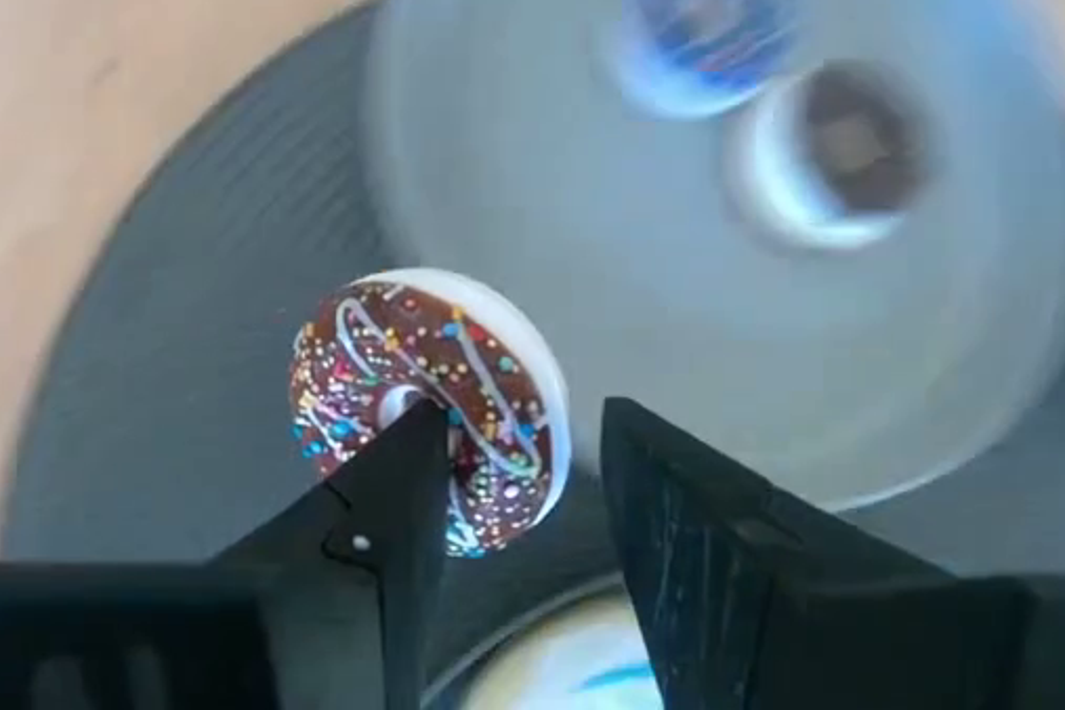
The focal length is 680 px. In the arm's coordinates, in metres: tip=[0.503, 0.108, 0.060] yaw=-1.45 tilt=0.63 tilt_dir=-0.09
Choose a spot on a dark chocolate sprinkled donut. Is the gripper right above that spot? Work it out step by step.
Dark chocolate sprinkled donut: pixel (490, 410)
Where the gripper would land: (521, 449)
Offset right in the image ≈ -0.007 m
Offset up in the image ≈ 0.005 m
Image right, in the arm's axes = (cos(yaw), sin(yaw)) = (cos(-1.45), sin(-1.45)) = (0.121, -0.993)
Image up, in the arm's axes = (-sin(yaw), cos(yaw)) = (0.993, 0.121)
Move = offset right × image right + offset up × image up = -0.007 × (0.121, -0.993) + 0.005 × (0.993, 0.121) = (0.004, 0.008) m
Goal = tip + move = (0.503, 0.108) + (0.004, 0.008) = (0.507, 0.116) m
Distance to move = √(0.004² + 0.008²) = 0.009 m
Lined up (within 0.02 m)? 0.009 < 0.02, so yes
